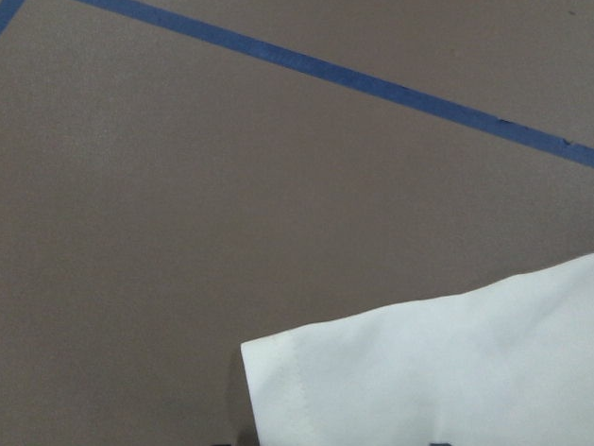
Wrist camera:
Of the cuff at (449, 373) and point (340, 167), is the latter farther from the camera? (Y/N) Answer: Y
Depth reading at point (255, 128), in centimeters? A rough figure will do. Tell me briefly. Answer: Roughly 19 cm.
How far into the scene is point (568, 344), counting from the camera, in centimeters? A rough figure will do. Tell me briefly. Answer: Close to 17 cm.
